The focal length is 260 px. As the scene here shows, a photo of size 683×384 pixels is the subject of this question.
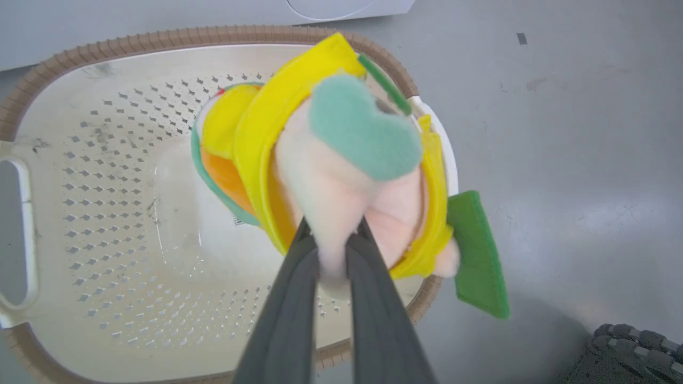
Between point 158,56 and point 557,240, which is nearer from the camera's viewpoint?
point 158,56

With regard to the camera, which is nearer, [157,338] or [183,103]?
[157,338]

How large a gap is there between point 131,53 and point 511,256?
1.615 ft

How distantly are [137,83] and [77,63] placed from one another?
0.130 feet

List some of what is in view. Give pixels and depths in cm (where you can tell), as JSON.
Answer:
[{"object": "plush toy", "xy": [342, 160]}, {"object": "basket", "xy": [106, 213], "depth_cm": 24.4}]

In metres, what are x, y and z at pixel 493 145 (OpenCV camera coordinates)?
(0.236, -0.060, 0.392)

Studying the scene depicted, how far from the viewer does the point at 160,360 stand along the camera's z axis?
0.602 ft

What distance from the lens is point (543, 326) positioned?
377 millimetres

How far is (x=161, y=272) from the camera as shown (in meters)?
0.284

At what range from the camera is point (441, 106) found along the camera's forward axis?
382mm

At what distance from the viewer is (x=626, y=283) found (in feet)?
1.330

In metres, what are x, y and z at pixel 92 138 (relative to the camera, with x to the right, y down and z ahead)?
(-0.218, -0.042, 0.224)

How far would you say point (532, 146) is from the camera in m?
0.403

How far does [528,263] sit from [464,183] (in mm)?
157

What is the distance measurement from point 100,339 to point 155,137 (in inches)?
7.77

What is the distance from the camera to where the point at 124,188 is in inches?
10.61

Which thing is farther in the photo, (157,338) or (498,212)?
(498,212)

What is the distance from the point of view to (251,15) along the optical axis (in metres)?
0.284
